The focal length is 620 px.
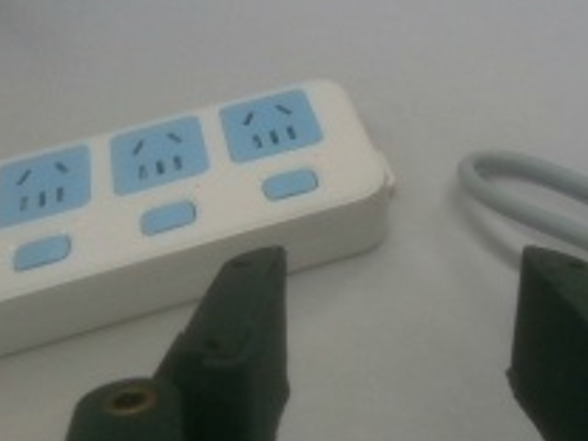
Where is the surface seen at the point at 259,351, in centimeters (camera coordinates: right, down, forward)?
(-0.4, 1.6, 7.6)

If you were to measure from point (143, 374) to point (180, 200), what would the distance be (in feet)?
0.191

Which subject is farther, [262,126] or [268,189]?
[262,126]

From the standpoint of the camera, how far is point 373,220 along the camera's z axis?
0.692 ft

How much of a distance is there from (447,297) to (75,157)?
0.143 m

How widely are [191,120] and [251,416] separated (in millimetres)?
181

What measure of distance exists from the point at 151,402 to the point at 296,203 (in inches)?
5.46

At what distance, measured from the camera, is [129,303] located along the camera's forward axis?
20.9 centimetres

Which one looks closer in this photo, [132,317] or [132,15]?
[132,317]

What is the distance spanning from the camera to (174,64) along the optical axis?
1.060 feet

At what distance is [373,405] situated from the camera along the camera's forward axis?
184 millimetres

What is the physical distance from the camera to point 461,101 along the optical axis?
0.891ft

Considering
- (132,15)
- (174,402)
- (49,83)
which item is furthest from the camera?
(132,15)

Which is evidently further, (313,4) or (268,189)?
(313,4)

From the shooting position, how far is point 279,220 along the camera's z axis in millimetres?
201

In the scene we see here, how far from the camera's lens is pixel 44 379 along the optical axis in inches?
8.19

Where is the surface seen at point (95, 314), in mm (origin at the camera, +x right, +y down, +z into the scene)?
(-65, 31, 209)

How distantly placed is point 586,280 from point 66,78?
0.990 ft

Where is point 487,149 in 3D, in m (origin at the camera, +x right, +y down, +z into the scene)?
(0.079, -0.029, 0.248)

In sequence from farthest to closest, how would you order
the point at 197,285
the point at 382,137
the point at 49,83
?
the point at 49,83, the point at 382,137, the point at 197,285

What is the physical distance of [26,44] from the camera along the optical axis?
35.7cm

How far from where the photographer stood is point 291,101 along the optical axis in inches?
9.43

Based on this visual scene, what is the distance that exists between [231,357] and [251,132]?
6.49 inches
